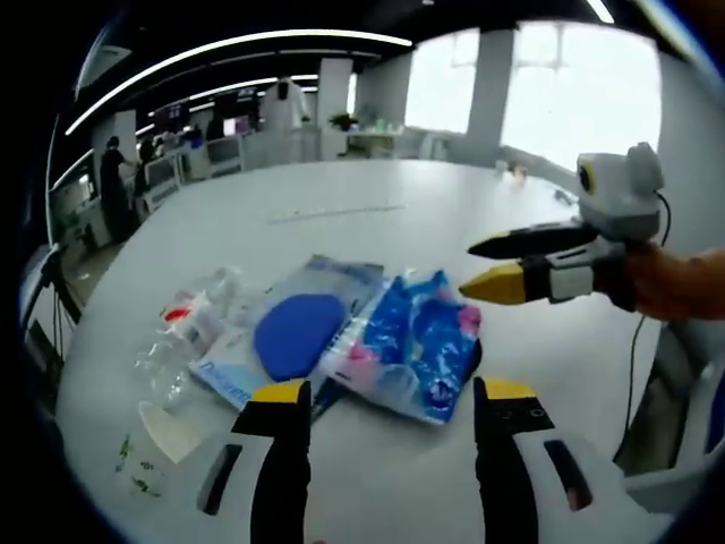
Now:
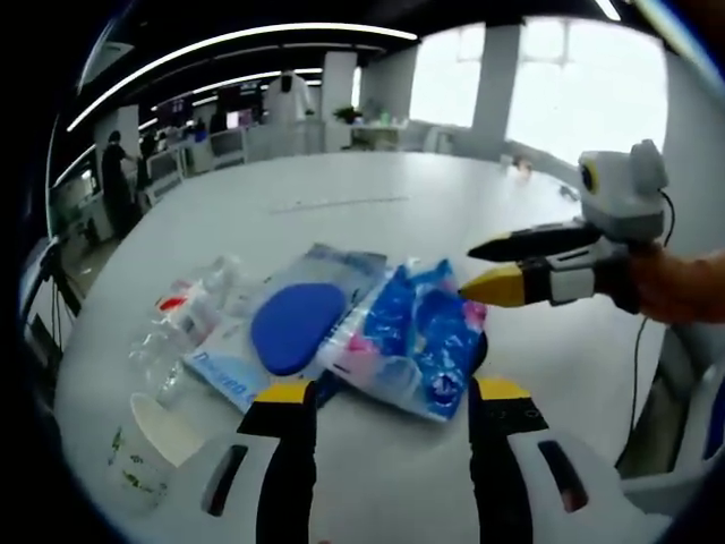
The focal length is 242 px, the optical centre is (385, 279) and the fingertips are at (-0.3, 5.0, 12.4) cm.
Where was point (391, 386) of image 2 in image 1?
[390, 391]
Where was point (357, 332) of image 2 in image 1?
[357, 341]
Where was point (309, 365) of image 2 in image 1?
[312, 373]
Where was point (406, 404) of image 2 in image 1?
[404, 408]
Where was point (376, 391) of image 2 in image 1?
[376, 397]
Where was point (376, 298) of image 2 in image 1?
[375, 308]
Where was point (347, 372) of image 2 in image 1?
[348, 379]
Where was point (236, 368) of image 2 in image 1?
[241, 377]
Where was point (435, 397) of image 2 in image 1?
[432, 402]
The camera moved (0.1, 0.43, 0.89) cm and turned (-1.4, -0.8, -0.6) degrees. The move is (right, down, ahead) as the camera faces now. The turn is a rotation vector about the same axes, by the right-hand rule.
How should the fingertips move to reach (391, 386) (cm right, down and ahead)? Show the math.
Match in image 1: (390, 391)
Lens distortion: small
With the camera's turn undone = (390, 391) rotated by (1.4, 0.8, 0.6) degrees = (392, 384)
Disparity in y = 384 − 386 = -2 px, too small to triangulate
Estimated depth ≈ 13.8 cm
Right of the camera ≈ 0.3 cm
Down from the camera ≈ 6.5 cm
Offset = (right, down, depth) − fingertips = (0.3, 6.5, 13.8) − (-0.3, 5.0, 12.4) = (0.6, 1.5, 1.4) cm
Between the fingers? maybe
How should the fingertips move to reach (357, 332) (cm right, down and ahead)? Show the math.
Match in image 1: (357, 341)
Lens distortion: small
With the camera's turn undone = (357, 341) rotated by (1.4, 0.8, 0.6) degrees = (360, 334)
Disparity in x = 360 − 357 = 3 px, too small to triangulate
Estimated depth ≈ 18.2 cm
Right of the camera = (x − centre x) × depth ÷ focal length = (357 − 385) × 18.2 ÷ 242 = -2.1 cm
Down from the camera = (y − centre y) × depth ÷ focal length = (332 − 279) × 18.2 ÷ 242 = 4.0 cm
Offset = (right, down, depth) − fingertips = (-2.1, 4.0, 18.2) − (-0.3, 5.0, 12.4) = (-1.8, -1.0, 5.8) cm
Between the fingers? no
